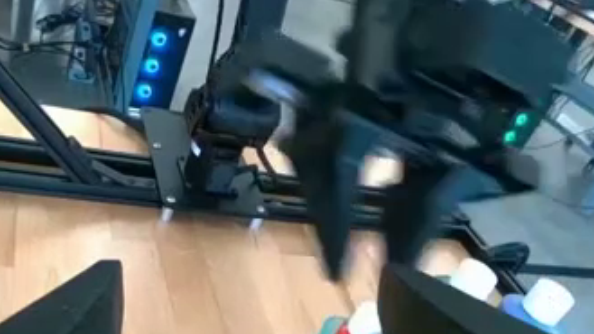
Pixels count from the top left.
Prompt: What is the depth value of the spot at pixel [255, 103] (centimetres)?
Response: about 58.3 centimetres

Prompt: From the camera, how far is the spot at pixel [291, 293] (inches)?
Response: about 23.8 inches

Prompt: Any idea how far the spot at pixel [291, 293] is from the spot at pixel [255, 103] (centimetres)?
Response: about 19.7 centimetres

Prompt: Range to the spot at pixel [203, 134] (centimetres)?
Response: about 61.5 centimetres

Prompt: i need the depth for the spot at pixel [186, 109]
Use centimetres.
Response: about 64.9 centimetres

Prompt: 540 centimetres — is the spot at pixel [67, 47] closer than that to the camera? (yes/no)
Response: yes

